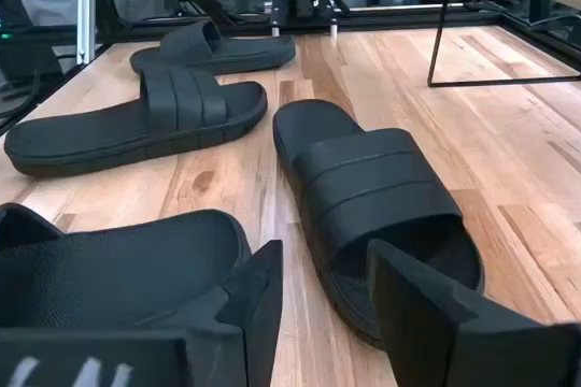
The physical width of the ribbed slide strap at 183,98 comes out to 0.07 metres.
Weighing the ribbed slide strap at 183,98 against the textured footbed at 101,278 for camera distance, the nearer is the textured footbed.
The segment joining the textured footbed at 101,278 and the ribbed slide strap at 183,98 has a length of 0.19 metres.
